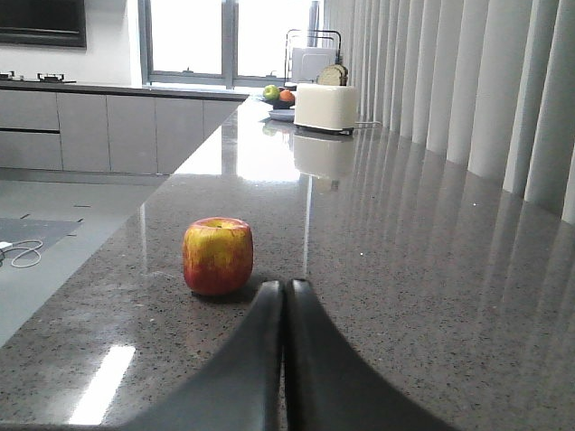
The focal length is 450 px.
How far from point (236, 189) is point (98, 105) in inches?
142.20

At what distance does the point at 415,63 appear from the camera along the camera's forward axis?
1.56 m

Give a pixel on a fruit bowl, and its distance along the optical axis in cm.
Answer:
(278, 96), 238.6 cm

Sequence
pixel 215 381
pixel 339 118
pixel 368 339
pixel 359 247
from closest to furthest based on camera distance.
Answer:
1. pixel 215 381
2. pixel 368 339
3. pixel 359 247
4. pixel 339 118

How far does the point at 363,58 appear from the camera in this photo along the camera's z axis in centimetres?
236.5

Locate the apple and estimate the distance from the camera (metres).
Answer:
(219, 255), 0.404 metres

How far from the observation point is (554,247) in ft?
2.01

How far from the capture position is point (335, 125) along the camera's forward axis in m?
1.61

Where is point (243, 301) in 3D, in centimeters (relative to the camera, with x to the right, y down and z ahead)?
(-4.1, 8.0, 42.0)

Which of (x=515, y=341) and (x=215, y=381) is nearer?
(x=215, y=381)

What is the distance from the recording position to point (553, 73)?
2.467 feet

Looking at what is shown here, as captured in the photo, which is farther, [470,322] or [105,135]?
[105,135]

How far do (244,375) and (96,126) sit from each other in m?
4.36

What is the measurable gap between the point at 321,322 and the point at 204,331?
0.956ft

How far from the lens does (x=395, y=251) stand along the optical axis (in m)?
0.57

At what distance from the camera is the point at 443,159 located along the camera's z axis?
1214mm

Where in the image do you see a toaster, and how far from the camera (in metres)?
(325, 107), 1.605 metres

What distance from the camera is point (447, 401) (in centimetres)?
31.1

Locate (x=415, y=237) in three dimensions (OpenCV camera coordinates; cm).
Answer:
(17.7, 3.0, 62.0)

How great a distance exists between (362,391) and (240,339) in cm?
2.7
